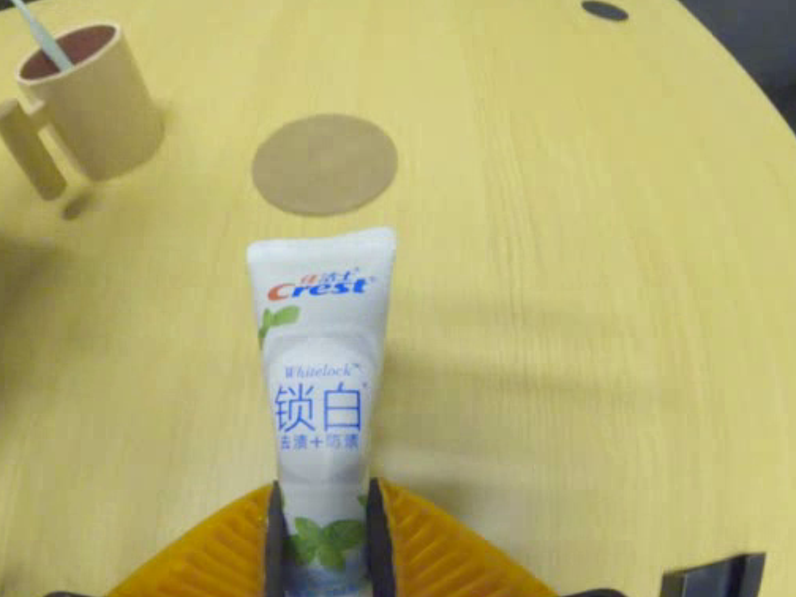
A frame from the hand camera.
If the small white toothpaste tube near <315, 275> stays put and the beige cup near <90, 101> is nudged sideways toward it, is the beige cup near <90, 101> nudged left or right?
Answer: right
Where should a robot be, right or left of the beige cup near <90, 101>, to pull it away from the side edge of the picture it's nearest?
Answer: right
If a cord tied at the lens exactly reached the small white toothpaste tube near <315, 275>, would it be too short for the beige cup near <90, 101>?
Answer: yes
